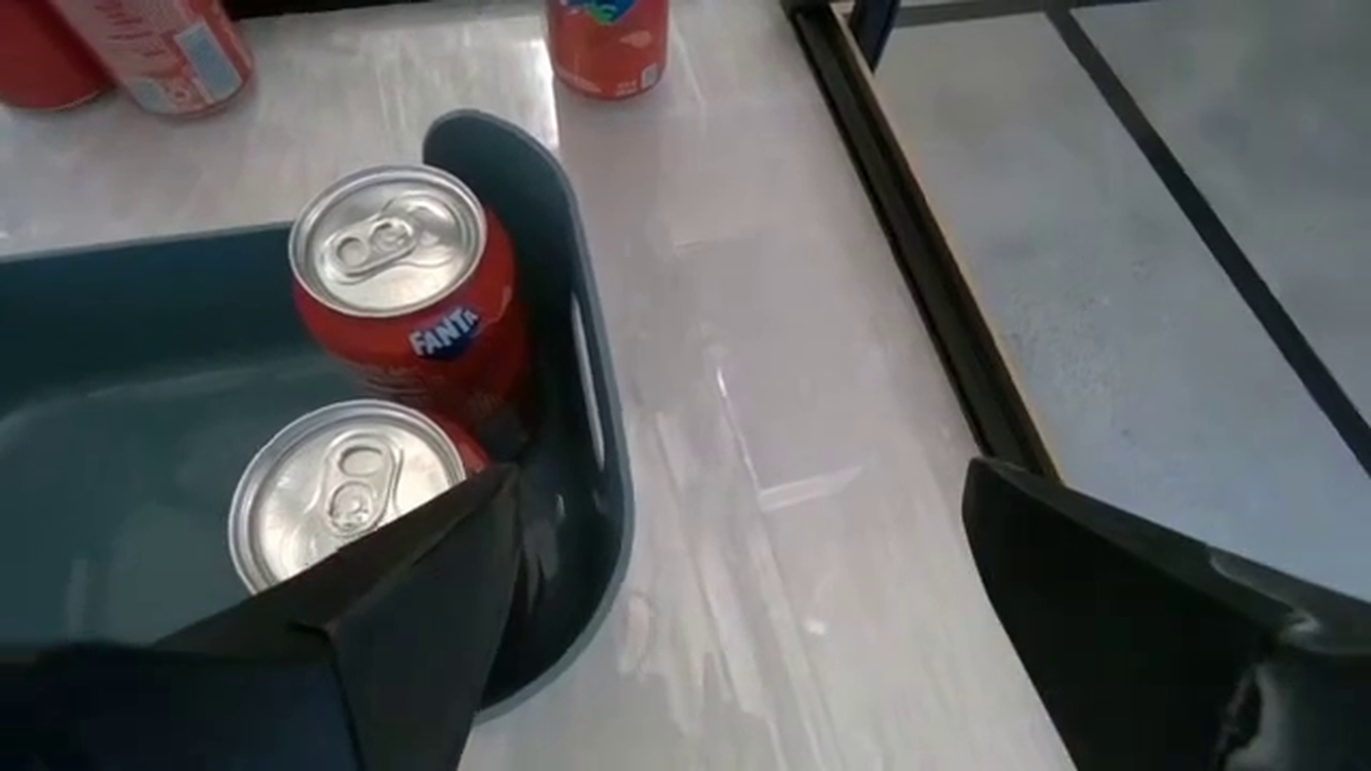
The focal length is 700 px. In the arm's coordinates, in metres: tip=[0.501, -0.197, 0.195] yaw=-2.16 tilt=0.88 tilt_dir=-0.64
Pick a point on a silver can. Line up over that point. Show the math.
Silver can: at (358, 461)
Where the gripper would land: (676, 675)
Error right in the image: about -0.088 m
Error up in the image: about 0.031 m
Image right, in the arm's axes = (cos(yaw), sin(yaw)) = (cos(-2.16), sin(-2.16)) = (-0.556, -0.831)
Image up, in the arm's axes = (-sin(yaw), cos(yaw)) = (0.831, -0.556)
Move = error right * image right + error up * image up = -0.088 * (-0.556, -0.831) + 0.031 * (0.831, -0.556) = (0.075, 0.056) m
Target = tip + move = (0.501, -0.197) + (0.075, 0.056) = (0.576, -0.141) m
Length of the move = sqrt(0.075^2 + 0.056^2) = 0.094 m
Lined up before the move (within 0.02 m)? 0.094 >= 0.02, so no
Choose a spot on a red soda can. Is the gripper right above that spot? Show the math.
Red soda can: at (401, 249)
Where the gripper would land: (676, 675)
Error right in the image: about -0.089 m
Error up in the image: about 0.095 m
Image right, in the arm's axes = (cos(yaw), sin(yaw)) = (cos(-2.16), sin(-2.16)) = (-0.556, -0.831)
Image up, in the arm's axes = (-sin(yaw), cos(yaw)) = (0.831, -0.556)
Move = error right * image right + error up * image up = -0.089 * (-0.556, -0.831) + 0.095 * (0.831, -0.556) = (0.128, 0.021) m
Target = tip + move = (0.501, -0.197) + (0.128, 0.021) = (0.629, -0.176) m
Length of the move = sqrt(0.128^2 + 0.021^2) = 0.130 m
Lined up (within 0.02 m)? 0.130 >= 0.02, so no
